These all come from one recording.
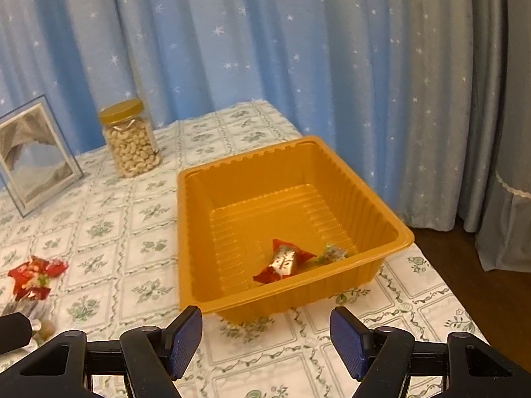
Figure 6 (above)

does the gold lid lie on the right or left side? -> left
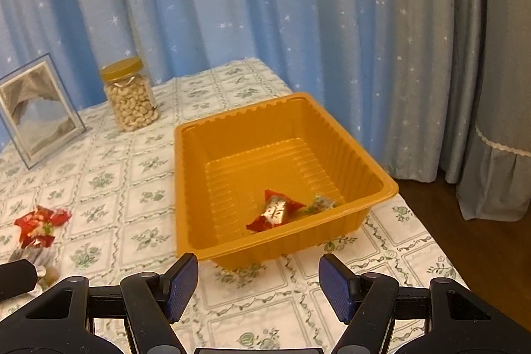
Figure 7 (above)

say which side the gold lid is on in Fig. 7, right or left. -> left
